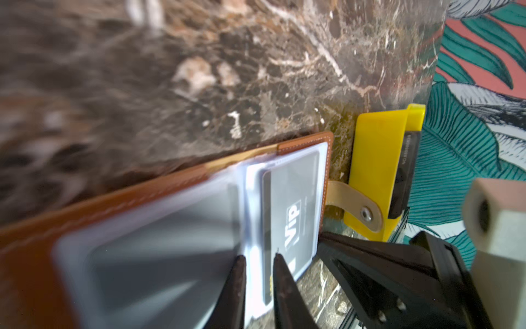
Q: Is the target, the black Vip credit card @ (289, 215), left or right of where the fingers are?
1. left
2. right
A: 2
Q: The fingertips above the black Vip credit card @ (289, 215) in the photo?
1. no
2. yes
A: 1
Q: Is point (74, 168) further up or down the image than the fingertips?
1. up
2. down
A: 1
